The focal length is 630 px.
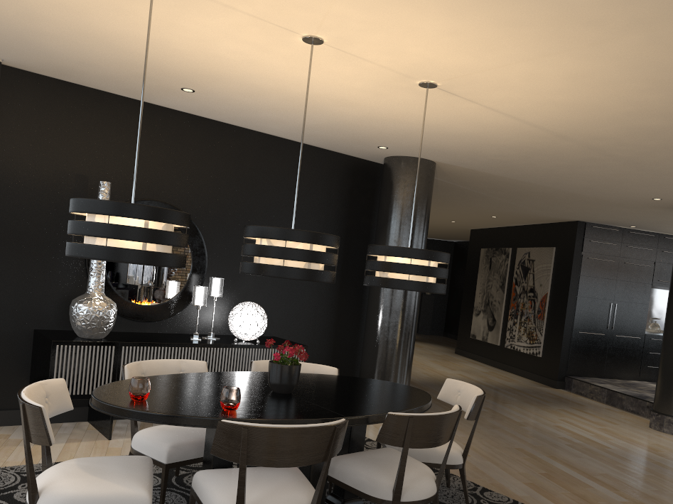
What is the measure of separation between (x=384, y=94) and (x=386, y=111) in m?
0.42

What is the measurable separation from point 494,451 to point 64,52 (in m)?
4.74

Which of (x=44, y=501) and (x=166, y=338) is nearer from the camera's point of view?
(x=44, y=501)

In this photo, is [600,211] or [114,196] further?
[600,211]

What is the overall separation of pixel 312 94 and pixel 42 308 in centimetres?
270

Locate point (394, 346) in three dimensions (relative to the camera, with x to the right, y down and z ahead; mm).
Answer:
(603, 973, 6422)

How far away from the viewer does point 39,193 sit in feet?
16.3

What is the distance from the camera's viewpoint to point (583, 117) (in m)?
4.42

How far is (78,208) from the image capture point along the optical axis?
9.11 feet

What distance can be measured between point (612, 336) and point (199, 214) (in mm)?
7518

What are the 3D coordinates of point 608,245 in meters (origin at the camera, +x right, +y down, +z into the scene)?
(4.43, -0.10, 10.19)

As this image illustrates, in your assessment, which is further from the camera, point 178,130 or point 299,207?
point 299,207

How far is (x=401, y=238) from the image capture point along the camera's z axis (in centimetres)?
646

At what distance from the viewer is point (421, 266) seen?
12.5 ft

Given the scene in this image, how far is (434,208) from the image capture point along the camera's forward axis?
10.7 meters

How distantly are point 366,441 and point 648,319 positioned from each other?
791 centimetres

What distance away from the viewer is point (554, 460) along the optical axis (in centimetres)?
554

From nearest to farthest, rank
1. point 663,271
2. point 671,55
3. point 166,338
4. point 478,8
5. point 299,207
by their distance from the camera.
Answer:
point 478,8
point 671,55
point 166,338
point 299,207
point 663,271

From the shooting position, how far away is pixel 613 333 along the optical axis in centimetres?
1022

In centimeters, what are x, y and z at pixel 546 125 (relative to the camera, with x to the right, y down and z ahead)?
(156, -94, 473)

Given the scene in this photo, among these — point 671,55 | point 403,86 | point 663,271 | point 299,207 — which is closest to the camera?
point 671,55

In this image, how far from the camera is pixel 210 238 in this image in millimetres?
5857

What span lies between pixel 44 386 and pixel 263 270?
1.19 m
